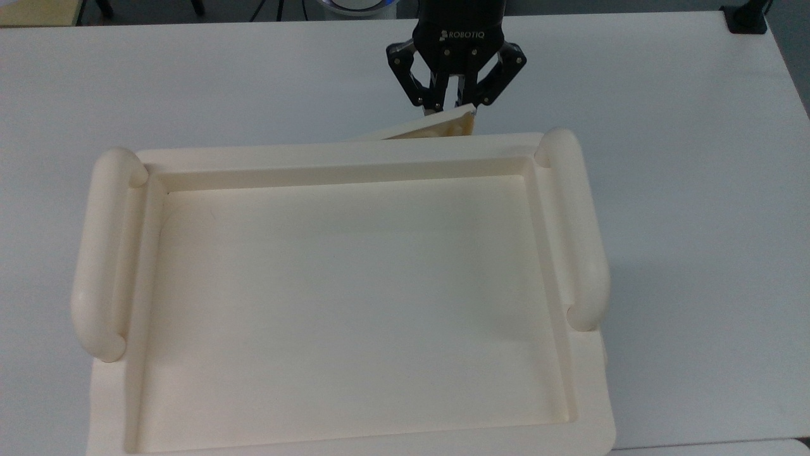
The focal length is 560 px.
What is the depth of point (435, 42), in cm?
51.1
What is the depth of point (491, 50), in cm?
52.3
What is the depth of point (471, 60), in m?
0.518
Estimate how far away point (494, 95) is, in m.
0.553
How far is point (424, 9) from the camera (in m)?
0.489
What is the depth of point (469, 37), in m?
0.512
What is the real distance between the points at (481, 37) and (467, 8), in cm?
4.9
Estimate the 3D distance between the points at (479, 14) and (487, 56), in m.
0.058
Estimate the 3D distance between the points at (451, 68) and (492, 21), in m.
0.063
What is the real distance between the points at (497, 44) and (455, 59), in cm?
4.0
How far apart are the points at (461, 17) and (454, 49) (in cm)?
4.7
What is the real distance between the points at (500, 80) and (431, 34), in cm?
8.4
